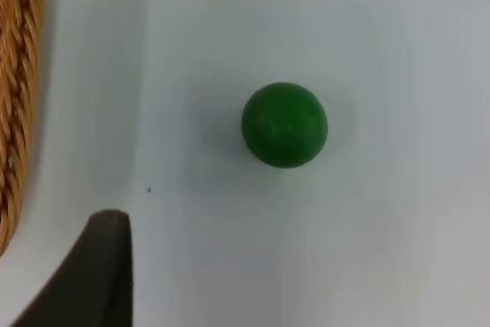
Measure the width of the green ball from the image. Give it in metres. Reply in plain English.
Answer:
Maybe 0.043 m.
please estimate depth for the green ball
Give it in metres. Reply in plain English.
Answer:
0.349 m.
